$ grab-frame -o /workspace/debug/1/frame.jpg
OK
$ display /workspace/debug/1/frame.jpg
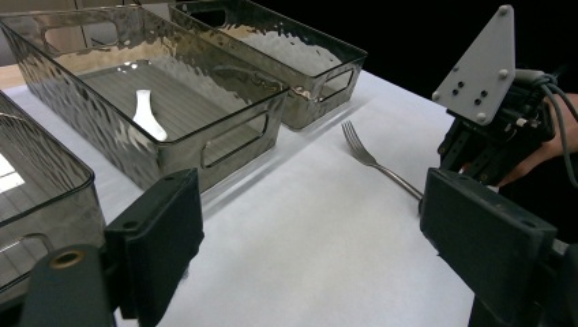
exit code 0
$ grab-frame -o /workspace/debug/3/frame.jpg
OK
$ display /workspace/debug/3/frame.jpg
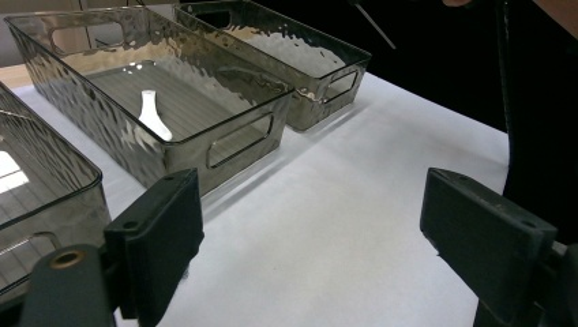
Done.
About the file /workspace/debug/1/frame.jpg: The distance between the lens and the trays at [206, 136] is 9.0 in.
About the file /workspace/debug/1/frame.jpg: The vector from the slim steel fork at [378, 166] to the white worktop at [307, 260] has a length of 6.5 in.
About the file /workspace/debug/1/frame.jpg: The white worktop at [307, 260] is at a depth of 9.6 in.
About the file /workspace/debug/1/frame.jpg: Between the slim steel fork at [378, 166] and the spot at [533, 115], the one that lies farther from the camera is the slim steel fork at [378, 166].
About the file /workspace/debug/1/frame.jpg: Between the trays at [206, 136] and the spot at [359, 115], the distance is 11.0 in.
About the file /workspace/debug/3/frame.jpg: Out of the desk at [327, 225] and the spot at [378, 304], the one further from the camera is the desk at [327, 225].
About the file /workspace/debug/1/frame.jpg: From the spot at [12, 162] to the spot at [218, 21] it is 15.7 in.
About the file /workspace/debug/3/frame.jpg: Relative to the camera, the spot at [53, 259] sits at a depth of 2.4 in.
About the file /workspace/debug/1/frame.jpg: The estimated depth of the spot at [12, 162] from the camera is 10.1 in.
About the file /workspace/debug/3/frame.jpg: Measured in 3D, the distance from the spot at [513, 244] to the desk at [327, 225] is 8.5 in.
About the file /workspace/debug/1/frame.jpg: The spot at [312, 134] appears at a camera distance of 15.1 in.
